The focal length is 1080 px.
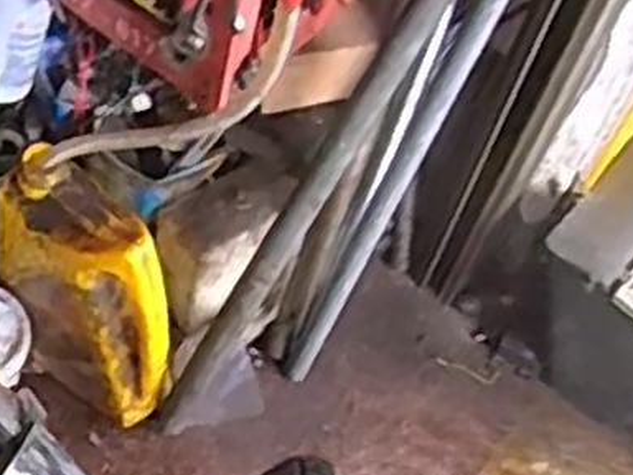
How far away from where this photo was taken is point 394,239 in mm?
1424

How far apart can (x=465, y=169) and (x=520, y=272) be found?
163mm

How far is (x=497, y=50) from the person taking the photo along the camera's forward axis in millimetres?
1245

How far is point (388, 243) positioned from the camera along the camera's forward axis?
1.404 m

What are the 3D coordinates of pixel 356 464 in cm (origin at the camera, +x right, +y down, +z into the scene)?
(4.0, 25.8, 130.7)

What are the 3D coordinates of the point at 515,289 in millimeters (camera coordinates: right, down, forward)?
(246, 62, 1460)

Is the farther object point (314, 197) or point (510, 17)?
point (510, 17)

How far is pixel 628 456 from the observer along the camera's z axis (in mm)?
1386

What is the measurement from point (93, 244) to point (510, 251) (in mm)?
604

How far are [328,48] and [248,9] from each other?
0.344 meters

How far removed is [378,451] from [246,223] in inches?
12.23

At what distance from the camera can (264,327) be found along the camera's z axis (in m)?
1.300

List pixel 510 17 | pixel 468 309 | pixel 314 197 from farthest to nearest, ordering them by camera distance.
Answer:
1. pixel 468 309
2. pixel 510 17
3. pixel 314 197

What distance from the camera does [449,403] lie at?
1370 mm

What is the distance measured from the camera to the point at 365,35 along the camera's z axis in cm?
124.6

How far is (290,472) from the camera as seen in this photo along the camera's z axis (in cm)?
34.0

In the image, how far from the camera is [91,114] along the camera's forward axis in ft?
4.071

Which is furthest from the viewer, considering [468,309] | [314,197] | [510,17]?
[468,309]

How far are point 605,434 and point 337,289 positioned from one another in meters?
0.380

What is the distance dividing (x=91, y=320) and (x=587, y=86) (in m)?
0.602

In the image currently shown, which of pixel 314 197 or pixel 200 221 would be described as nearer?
pixel 314 197

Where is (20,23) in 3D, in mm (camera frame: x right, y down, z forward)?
(-299, -215, 1047)
